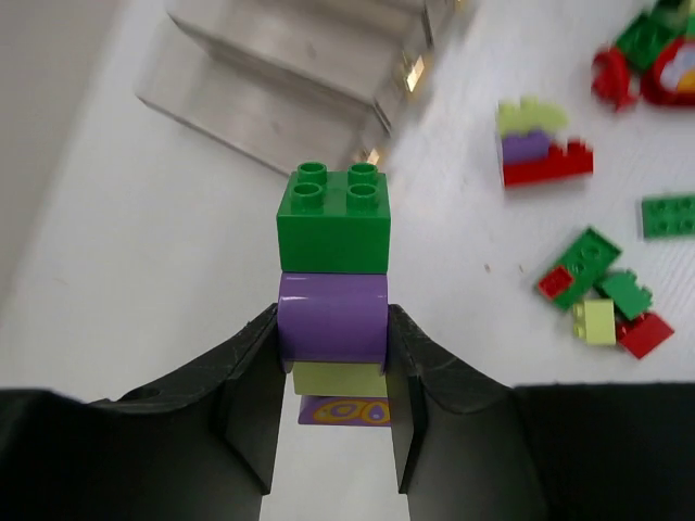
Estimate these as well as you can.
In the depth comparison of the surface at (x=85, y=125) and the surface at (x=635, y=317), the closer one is the surface at (x=635, y=317).
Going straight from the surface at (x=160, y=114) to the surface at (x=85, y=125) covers 0.106m.
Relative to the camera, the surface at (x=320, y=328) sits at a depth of 0.123m.
